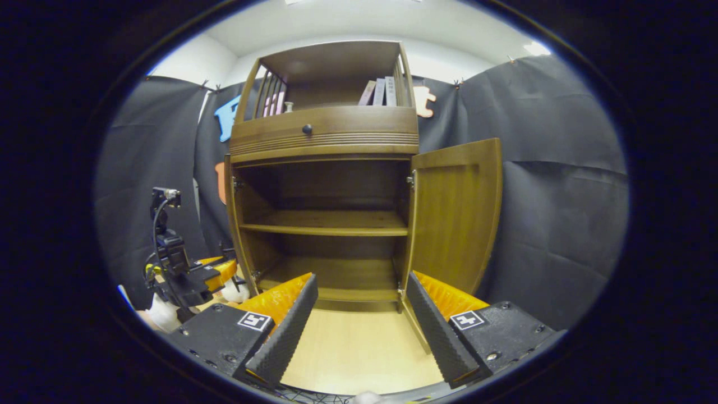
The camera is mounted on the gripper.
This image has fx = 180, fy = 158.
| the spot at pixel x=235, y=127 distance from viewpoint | 415 mm |
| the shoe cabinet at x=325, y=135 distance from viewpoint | 424 mm |
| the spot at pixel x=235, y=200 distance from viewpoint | 485 mm |
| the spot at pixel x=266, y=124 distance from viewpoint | 419 mm |
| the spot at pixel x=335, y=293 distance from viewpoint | 572 mm |
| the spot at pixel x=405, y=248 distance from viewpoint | 498 mm |
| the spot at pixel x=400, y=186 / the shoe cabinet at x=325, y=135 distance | 383 mm |
